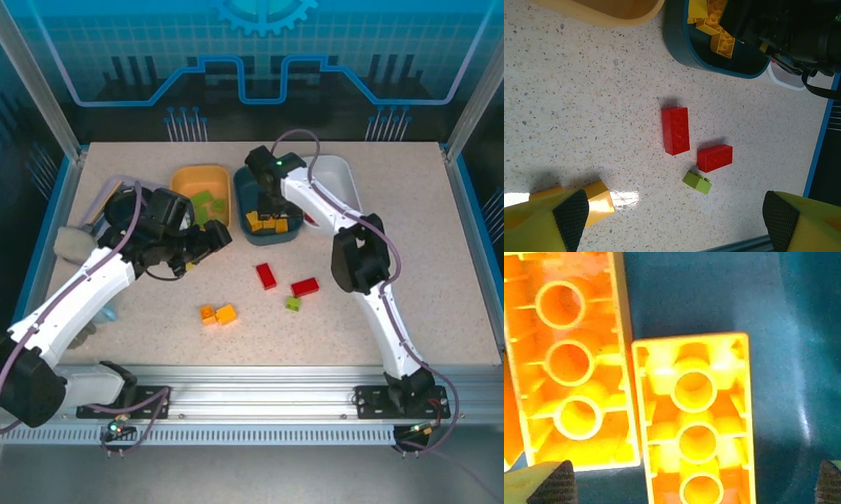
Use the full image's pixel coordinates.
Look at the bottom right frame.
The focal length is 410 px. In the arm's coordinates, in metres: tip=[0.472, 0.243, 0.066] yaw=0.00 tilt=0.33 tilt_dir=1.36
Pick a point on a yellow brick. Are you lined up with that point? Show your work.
Yellow brick: at (694, 436)
Going straight down, the gripper lands at: (690, 441)
Gap right in the picture ≈ 0.001 m
Gap up in the picture ≈ -0.001 m
Picture right, in the arm's axes = (cos(yaw), sin(yaw)) = (cos(0.00), sin(0.00)) = (1.000, 0.000)
Picture up, in the arm's axes = (-sin(yaw), cos(yaw)) = (0.000, 1.000)
Move = gap right × picture right + gap up × picture up = 0.001 × (1.000, 0.000) + (-0.001) × (0.000, 1.000) = (0.001, -0.001) m
Goal = tip + move = (0.472, 0.243) + (0.001, -0.001) = (0.473, 0.242) m
Distance to move = √(0.001² + (-0.001)²) = 0.001 m
Lined up (within 0.02 m)? 0.001 < 0.02, so yes
